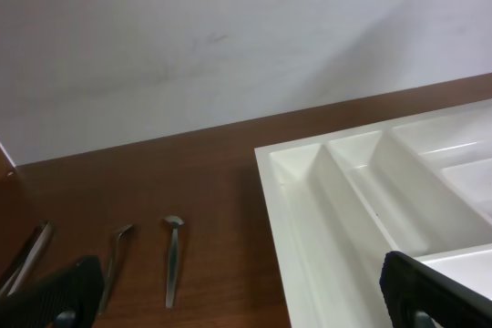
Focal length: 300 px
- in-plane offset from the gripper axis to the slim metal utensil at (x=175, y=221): left by 9.1 centimetres; down by 16.6 centimetres
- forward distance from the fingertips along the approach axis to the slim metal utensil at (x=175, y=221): 24.5 centimetres
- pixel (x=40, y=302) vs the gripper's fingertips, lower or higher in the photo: lower
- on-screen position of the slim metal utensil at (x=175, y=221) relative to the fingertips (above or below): above
